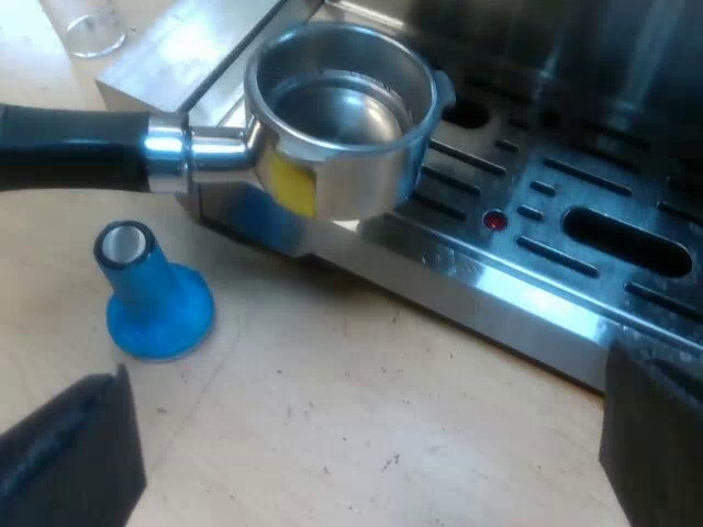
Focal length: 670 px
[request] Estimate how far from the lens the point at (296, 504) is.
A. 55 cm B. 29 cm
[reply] B.
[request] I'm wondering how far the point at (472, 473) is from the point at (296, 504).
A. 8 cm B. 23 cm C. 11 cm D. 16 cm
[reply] A.
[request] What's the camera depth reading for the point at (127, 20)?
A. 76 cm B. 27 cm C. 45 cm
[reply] C.
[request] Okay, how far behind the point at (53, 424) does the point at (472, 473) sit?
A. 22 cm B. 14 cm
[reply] A.
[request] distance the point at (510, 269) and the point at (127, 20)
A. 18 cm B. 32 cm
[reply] B.
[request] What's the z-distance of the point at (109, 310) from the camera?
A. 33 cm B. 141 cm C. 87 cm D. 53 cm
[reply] A.
